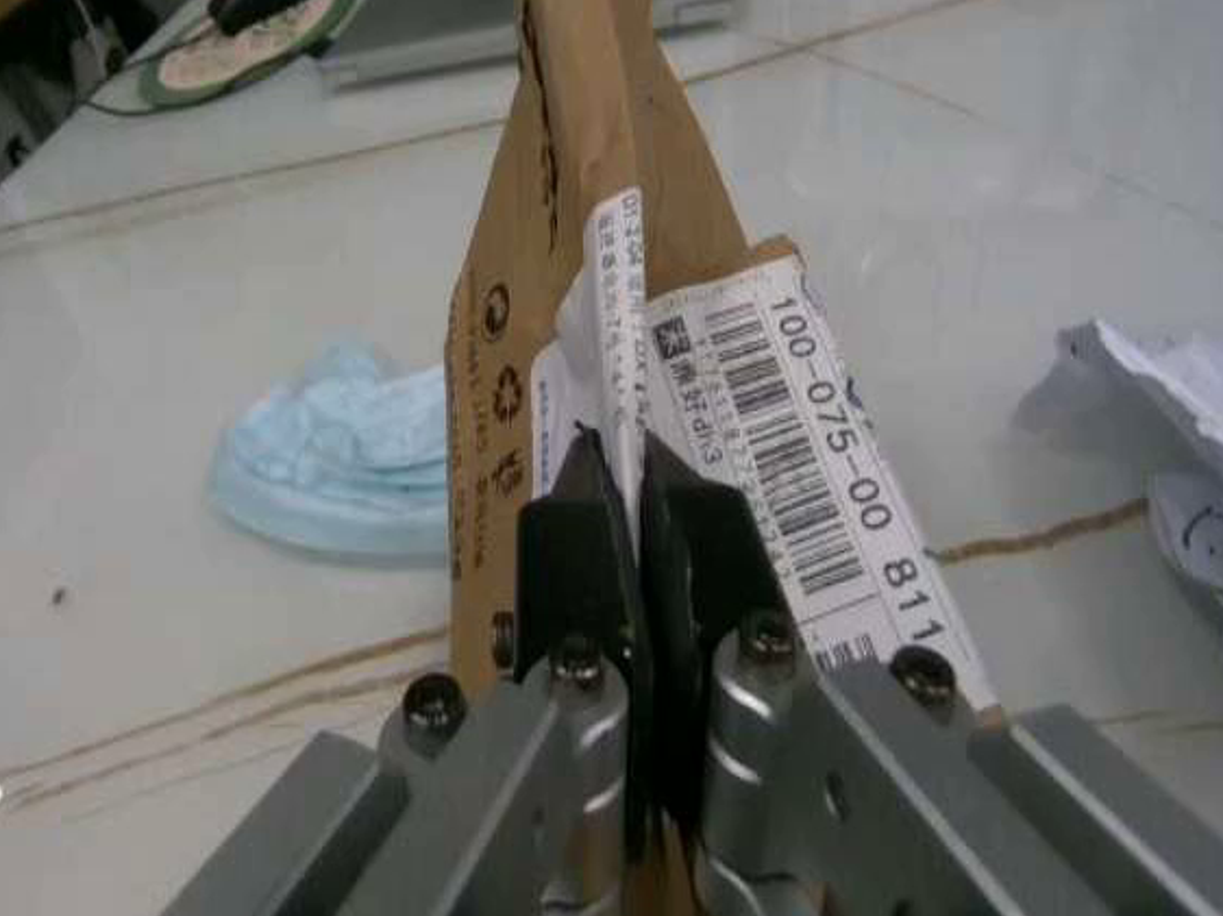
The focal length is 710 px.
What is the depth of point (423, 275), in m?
0.37
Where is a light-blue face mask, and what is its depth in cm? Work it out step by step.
Pixel: (334, 464)
Opposite edges: (325, 552), (341, 346)
Span in pixels = √((341 − 325)² + (552 − 346)²) = 207 px
Physical span ≈ 8.6 cm
Distance from the camera = focal length × physical span / span in pixels = 710 × 8.6 / 207 = 29.5 cm
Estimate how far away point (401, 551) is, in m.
0.27
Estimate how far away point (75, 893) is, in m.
0.23
